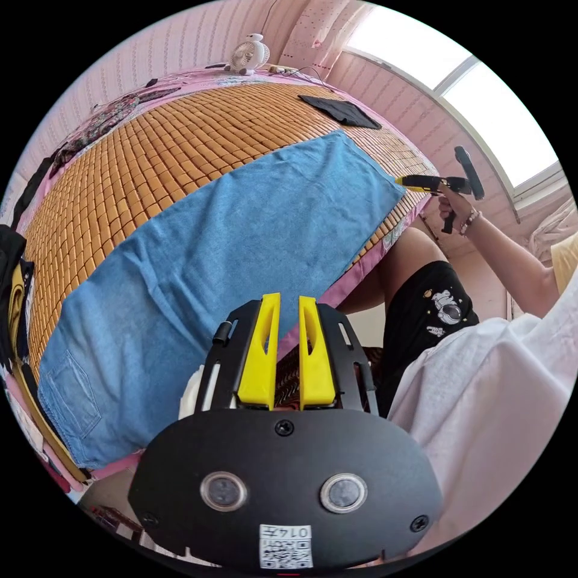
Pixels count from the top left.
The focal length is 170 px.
Find the depth of the spot at pixel column 215, row 241. Use centimetres.

21.4

The spot at pixel column 383, row 388 — depth in centimetres?

24.7

Tell me if the spot at pixel column 223, row 303 is farther away than the spot at pixel column 168, row 164. Write 1 for yes and 0 for no.

0

Is the spot at pixel column 358, row 299 farther from the camera than the spot at pixel column 245, row 230, or is it the other way around?

spot at pixel column 358, row 299

Tell me the distance between the camera and the spot at pixel column 406, row 389. Use centimetres.

20.0

